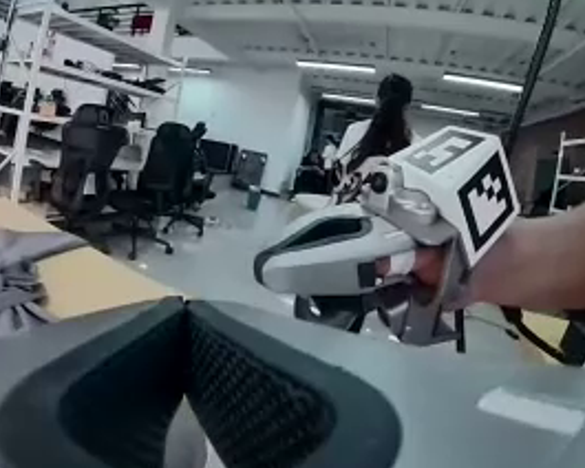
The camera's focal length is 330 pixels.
Operator: Could you estimate how far pixel (69, 151) is from the camera?
1: 1.82 m
2: 0.92 m
Robot: 1
Operator: Tell me the distance between the camera and pixel (49, 243).
1: 1.05 m
2: 0.71 m
3: 1.56 m
Robot: 2
Operator: What's the as-the-crow-flies distance from pixel (16, 175) to pixel (173, 268)?
1: 1.45 m
2: 0.84 m
Robot: 1
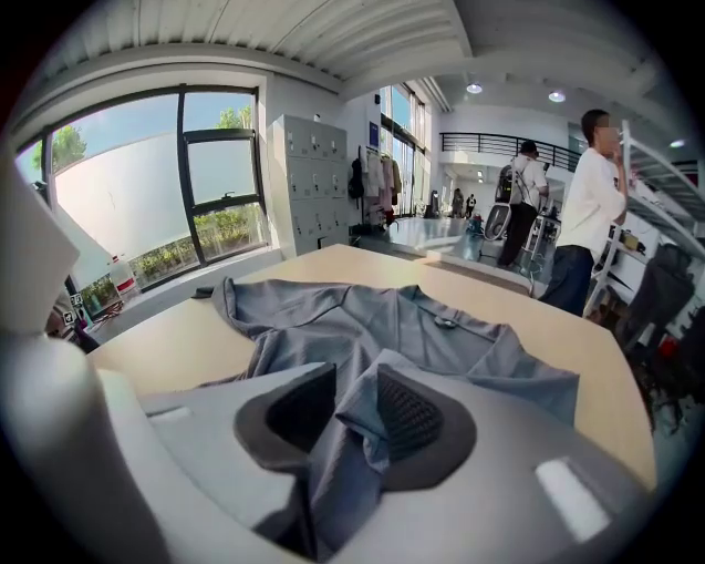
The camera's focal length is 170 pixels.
Operator: Could you estimate how far pixel (496, 273) is from the camera?
1: 1.66 m
2: 2.61 m
3: 0.67 m
4: 1.05 m
Robot: 1
Operator: Tell me the distance between the camera and the collar located at (444, 321).
1: 0.18 m
2: 0.26 m
Robot: 2
Operator: What's the as-the-crow-flies distance from the collar located at (444, 321) to pixel (234, 330)?
1: 0.64 m
2: 0.13 m
3: 0.22 m
4: 0.37 m
Robot: 4
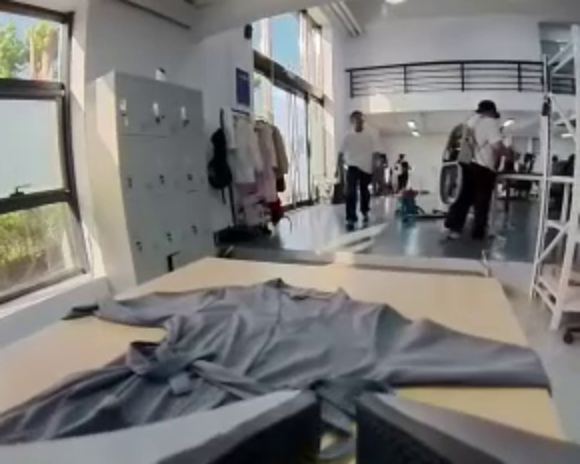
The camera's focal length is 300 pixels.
Operator: Could you estimate how far the robe located at (273, 337) is from the camera?
1: 0.11 m
2: 0.54 m
3: 0.25 m
4: 0.05 m
Robot: 2
Operator: Tell me the distance between the camera and pixel (55, 307).
1: 1.22 m
2: 0.48 m
3: 0.76 m
4: 1.95 m
Robot: 4
Operator: What's the as-the-crow-flies distance from the robe located at (273, 337) to pixel (91, 339)?
1: 0.17 m
2: 0.27 m
3: 0.11 m
4: 0.41 m
Robot: 4
